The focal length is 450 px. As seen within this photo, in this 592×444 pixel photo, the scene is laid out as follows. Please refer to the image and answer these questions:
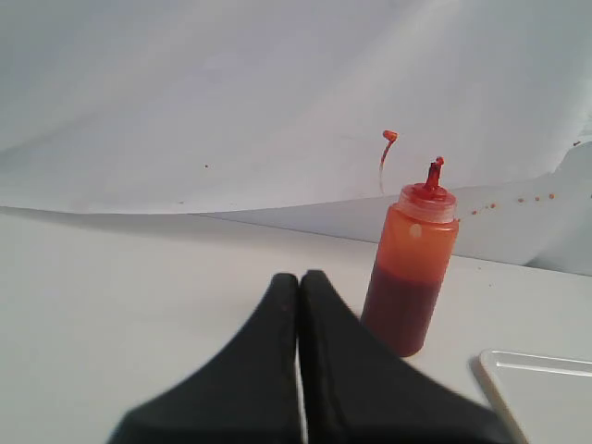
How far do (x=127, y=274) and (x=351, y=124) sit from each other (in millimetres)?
330

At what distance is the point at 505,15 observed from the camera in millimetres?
533

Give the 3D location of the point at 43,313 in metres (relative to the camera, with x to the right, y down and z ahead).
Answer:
(-0.242, 0.108, 0.444)

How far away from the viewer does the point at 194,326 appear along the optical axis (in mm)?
461

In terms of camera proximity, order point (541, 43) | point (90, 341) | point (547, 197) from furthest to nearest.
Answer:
1. point (547, 197)
2. point (541, 43)
3. point (90, 341)

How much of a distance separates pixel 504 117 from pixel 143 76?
0.459 metres

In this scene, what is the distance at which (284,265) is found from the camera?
2.000 ft

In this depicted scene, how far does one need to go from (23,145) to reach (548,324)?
2.390 feet

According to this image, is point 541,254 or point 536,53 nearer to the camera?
point 536,53

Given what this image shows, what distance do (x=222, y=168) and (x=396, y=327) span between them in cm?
30.3

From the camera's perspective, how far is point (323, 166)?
608 millimetres

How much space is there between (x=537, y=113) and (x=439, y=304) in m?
0.271

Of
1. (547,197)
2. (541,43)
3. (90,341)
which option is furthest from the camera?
(547,197)

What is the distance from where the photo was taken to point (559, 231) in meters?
0.722

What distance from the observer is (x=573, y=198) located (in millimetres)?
696

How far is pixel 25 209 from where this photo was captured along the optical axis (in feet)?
2.095

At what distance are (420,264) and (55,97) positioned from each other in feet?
1.642

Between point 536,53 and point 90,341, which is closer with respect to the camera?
point 90,341

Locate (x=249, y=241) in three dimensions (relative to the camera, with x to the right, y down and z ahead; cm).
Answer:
(-6.5, 5.8, 65.6)

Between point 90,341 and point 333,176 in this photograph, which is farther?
point 333,176

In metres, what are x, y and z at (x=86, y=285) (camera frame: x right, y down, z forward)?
(-0.225, 0.091, 0.497)

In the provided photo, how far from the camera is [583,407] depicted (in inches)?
17.51

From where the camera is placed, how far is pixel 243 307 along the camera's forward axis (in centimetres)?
50.5
